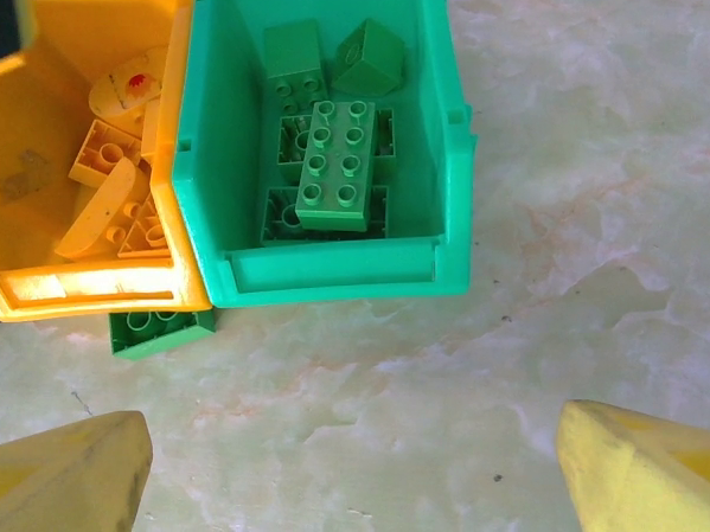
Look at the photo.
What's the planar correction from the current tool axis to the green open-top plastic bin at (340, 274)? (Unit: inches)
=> Left 0.1 inches / down 0.9 inches.
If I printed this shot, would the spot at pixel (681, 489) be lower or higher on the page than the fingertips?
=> Lower.
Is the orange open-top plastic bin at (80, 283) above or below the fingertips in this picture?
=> Above.
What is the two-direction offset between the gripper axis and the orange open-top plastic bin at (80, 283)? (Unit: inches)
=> Left 5.0 inches / down 1.4 inches.
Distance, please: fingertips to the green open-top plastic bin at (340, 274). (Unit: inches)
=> About 4.5 inches.
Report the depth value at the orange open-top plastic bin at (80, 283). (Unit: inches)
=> About 8.6 inches.
